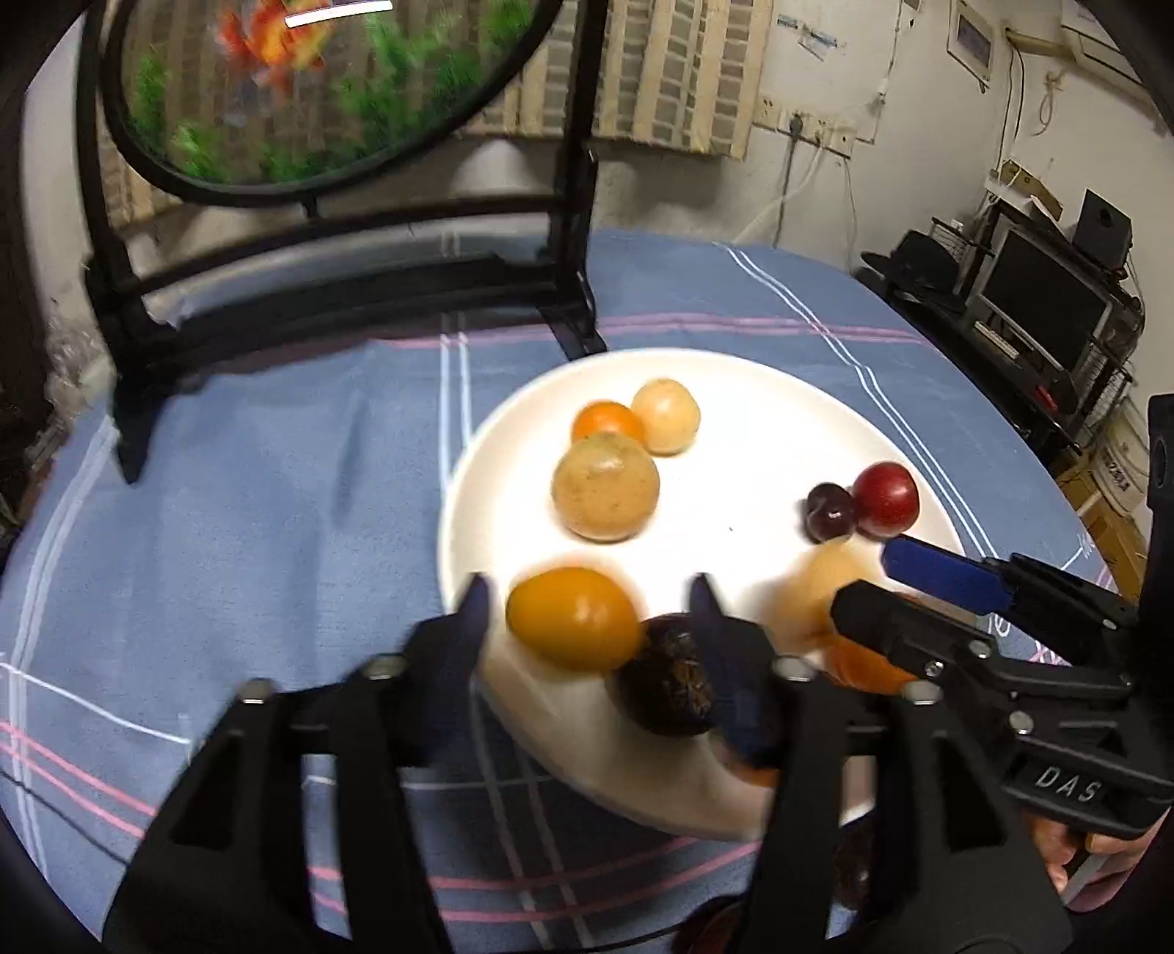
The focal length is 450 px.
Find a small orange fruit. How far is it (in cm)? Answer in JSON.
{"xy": [571, 617], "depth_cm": 12.8}
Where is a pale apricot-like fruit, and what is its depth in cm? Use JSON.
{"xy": [814, 588], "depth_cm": 16.0}
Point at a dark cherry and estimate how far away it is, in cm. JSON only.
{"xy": [830, 511], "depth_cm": 19.5}
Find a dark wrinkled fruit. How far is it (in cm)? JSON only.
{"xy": [667, 674], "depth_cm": 13.3}
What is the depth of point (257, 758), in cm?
4.4
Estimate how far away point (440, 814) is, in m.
0.112
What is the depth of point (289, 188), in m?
0.189
